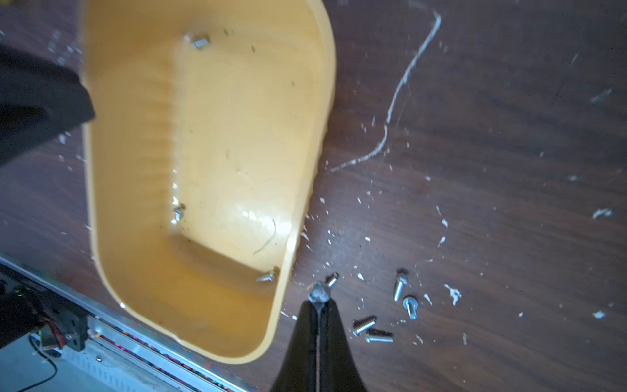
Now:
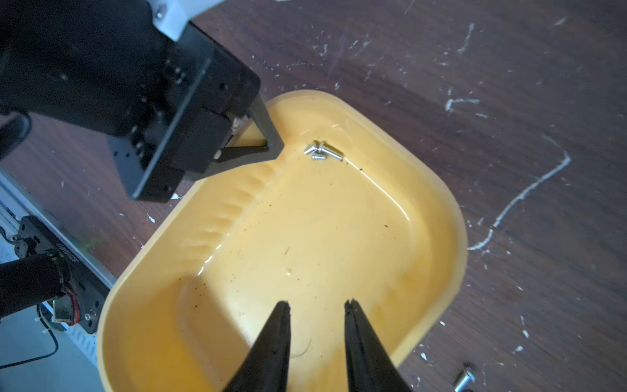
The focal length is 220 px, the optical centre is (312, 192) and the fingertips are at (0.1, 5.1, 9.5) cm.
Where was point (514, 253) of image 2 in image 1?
[413, 143]
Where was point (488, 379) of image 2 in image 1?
[422, 279]
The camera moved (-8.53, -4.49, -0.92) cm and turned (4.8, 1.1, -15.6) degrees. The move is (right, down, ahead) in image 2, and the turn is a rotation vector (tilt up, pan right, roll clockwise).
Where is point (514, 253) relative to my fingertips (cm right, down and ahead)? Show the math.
In image 1: (413, 143)
Lens distortion: small
Corrected for the turn = (413, 143) rotated by (-4.8, -1.1, 15.6) degrees = (414, 190)
Disparity in x = 414 - 514 = -100 px
Pixels from centre = 414 - 312 = 102 px
Depth = (focal length · move right - pixels from centre · move ahead) / disparity = (220 · (-8.53) - 102 · (-0.92)) / (-100) = (-1876.6 - (-93.84)) / (-100) = -1782.76 / (-100) = 17.8 cm
Right of the camera ≈ 16.3 cm
Down from the camera ≈ 4.6 cm
Offset = (right, down, depth) - fingertips = (16.3, 4.6, 17.8) - (0.1, 5.1, 9.5) = (16.2, -0.5, 8.3) cm
Between the fingers? no
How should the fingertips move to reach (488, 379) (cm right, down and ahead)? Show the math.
In image 1: (422, 279)
Lens distortion: small
Corrected for the turn = (422, 279) rotated by (-4.8, -1.1, 15.6) degrees = (391, 327)
Disparity in x = 391 - 488 = -97 px
Pixels from centre = 391 - 312 = 79 px
Depth = (focal length · move right - pixels from centre · move ahead) / disparity = (220 · (-8.53) - 79 · (-0.92)) / (-97) = (-1876.6 - (-72.68)) / (-97) = -1803.92 / (-97) = 18.6 cm
Right of the camera ≈ 14.8 cm
Down from the camera ≈ 14.8 cm
Offset = (right, down, depth) - fingertips = (14.8, 14.8, 18.6) - (0.1, 5.1, 9.5) = (14.7, 9.7, 9.1) cm
Between the fingers? no
